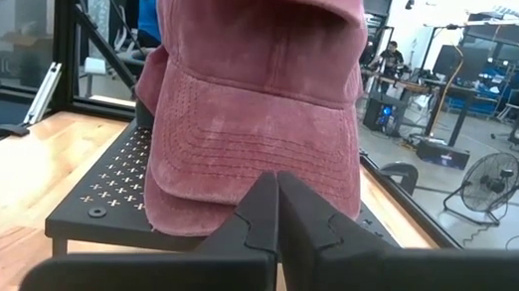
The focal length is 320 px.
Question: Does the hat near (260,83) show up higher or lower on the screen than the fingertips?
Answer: The hat near (260,83) is higher in the 2D image.

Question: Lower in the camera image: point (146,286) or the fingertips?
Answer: Point (146,286) is lower in the camera image.

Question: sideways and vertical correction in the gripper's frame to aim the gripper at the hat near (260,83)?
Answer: Move the gripper 0.3 centimeters left and 2.1 centimeters up.

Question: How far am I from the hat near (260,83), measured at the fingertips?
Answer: 6.5 centimeters in a straight line.

